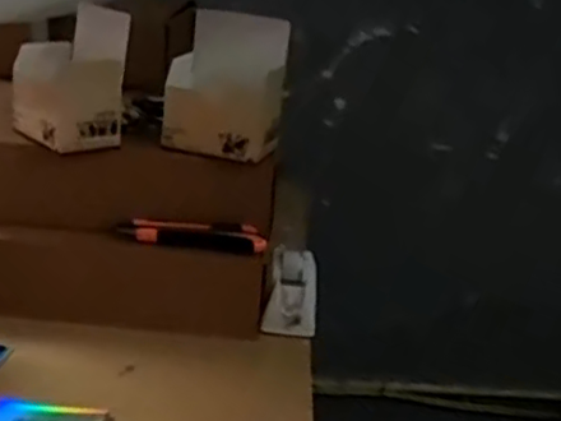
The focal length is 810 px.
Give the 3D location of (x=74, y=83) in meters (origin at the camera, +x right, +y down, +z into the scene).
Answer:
(-0.198, -0.122, 0.776)

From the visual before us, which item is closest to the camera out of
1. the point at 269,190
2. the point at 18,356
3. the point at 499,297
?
the point at 18,356

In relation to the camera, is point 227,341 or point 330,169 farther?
point 330,169

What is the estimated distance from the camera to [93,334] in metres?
0.75

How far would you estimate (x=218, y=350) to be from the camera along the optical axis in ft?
2.48

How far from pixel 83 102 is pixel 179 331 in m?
0.24

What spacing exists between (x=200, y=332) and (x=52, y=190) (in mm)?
209

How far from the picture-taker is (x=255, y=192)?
31.00 inches

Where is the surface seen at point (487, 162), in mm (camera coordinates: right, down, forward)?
(347, -80, 1385)

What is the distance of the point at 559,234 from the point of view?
1507mm

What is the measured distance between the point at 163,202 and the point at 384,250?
31.06 inches

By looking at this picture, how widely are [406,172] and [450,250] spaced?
200mm

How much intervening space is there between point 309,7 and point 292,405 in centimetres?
80.1

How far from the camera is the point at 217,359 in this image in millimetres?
738

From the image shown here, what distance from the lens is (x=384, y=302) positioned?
158.2cm

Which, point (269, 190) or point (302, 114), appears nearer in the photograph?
point (269, 190)

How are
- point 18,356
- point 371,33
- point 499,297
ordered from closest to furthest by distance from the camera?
point 18,356 < point 371,33 < point 499,297

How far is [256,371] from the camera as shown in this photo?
73.5 cm

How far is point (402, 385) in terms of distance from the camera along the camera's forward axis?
151.4 cm

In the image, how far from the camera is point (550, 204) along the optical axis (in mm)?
1447

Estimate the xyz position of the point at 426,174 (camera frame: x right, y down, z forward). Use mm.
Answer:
(256, -64, 1445)

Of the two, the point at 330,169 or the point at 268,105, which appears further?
the point at 330,169

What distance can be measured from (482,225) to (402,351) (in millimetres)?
329
